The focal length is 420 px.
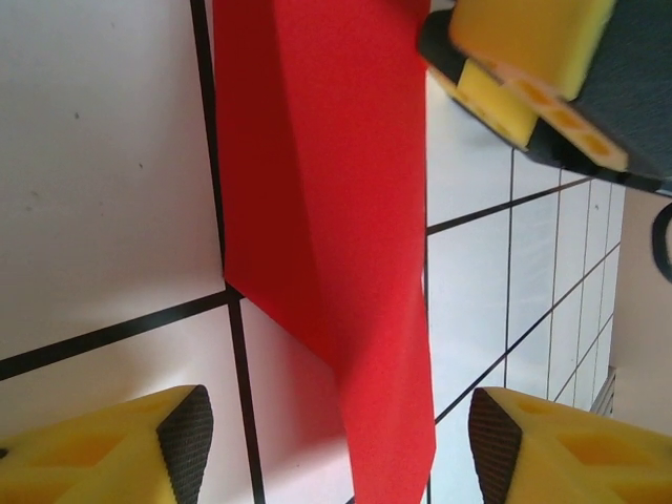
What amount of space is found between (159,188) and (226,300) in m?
0.04

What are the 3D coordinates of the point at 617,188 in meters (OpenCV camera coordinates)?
(0.343, -0.080, 0.497)

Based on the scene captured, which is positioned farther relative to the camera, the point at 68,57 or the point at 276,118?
the point at 276,118

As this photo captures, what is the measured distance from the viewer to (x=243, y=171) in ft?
0.36

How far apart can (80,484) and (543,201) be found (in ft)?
1.02

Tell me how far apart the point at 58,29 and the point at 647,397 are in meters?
0.81

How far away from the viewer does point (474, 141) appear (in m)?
0.21

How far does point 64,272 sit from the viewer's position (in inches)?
3.31

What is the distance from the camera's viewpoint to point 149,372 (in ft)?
0.33

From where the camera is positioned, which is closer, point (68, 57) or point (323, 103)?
point (68, 57)

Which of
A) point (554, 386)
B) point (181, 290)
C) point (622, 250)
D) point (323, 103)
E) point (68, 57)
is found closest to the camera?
point (68, 57)

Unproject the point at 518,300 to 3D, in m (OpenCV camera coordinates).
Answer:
(0.125, 0.032, 0.282)

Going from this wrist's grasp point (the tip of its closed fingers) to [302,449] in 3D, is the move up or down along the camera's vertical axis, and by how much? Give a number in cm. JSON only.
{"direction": "down", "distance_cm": 3.3}

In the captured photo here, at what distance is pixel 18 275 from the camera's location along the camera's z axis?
0.08 meters

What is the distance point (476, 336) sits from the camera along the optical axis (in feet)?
0.78

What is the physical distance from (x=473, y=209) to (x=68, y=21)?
186 millimetres

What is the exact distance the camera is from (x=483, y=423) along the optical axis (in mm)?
85

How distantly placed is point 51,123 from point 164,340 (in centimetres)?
5.3

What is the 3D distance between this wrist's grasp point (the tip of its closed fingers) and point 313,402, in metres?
0.05

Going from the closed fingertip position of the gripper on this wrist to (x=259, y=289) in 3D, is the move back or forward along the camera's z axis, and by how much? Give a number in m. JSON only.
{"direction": "forward", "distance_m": 0.026}

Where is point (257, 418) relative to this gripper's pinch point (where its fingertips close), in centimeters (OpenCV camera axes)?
(-2.5, 1.6, 3.2)

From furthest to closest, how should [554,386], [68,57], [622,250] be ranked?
[622,250] > [554,386] > [68,57]

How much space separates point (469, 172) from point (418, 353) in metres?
0.09

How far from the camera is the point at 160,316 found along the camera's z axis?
3.94 inches

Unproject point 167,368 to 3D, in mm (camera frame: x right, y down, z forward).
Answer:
(-41, 28, 103)

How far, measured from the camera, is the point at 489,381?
261 mm
